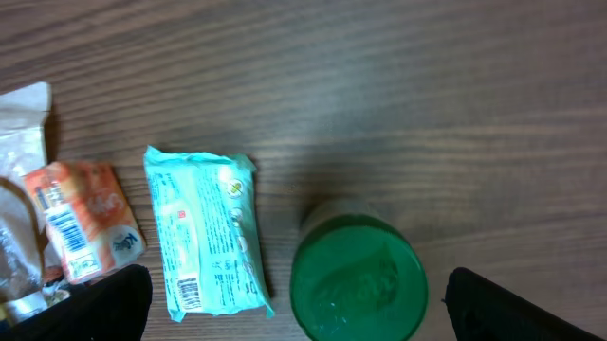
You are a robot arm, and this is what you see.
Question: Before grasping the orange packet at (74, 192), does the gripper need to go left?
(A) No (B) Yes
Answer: B

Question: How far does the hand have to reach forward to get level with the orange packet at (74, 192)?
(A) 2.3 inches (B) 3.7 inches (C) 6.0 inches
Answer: B

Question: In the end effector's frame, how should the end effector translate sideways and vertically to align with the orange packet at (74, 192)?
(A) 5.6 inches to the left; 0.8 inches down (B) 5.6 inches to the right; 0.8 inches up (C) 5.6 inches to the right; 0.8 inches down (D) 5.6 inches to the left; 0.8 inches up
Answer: A

